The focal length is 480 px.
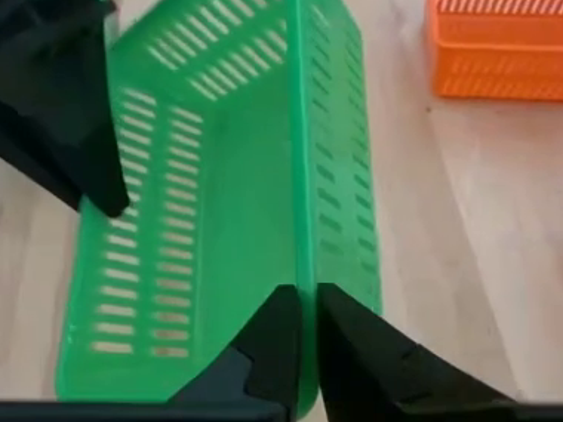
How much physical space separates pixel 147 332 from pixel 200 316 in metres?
0.025

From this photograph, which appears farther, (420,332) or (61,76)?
(420,332)

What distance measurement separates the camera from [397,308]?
0.276m

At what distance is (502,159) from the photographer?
0.326 meters

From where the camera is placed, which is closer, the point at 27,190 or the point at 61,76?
the point at 61,76

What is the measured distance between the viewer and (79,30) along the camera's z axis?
16.4 cm

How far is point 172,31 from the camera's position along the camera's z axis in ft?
0.707

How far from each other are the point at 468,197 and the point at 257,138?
164 millimetres

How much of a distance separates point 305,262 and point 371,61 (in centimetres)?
30.2

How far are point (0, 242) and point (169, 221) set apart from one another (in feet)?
0.529

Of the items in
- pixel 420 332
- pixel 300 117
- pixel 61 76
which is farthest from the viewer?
pixel 420 332

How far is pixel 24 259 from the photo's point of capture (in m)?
0.298

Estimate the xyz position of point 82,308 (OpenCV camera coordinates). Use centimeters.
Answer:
(-7.7, 3.8, 18.0)

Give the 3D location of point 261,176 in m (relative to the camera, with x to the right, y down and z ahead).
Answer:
(-0.009, -0.014, 0.207)

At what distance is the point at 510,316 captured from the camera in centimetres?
27.2

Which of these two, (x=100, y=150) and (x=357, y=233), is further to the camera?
(x=100, y=150)

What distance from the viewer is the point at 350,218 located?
140mm

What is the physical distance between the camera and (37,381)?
10.20 inches

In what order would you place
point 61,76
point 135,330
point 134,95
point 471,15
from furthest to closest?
point 471,15
point 134,95
point 135,330
point 61,76

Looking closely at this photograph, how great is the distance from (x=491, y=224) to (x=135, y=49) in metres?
0.228

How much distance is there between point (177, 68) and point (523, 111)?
250 millimetres

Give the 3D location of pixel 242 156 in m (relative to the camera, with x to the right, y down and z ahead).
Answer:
(-0.018, -0.025, 0.217)

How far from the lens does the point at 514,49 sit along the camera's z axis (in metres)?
0.302
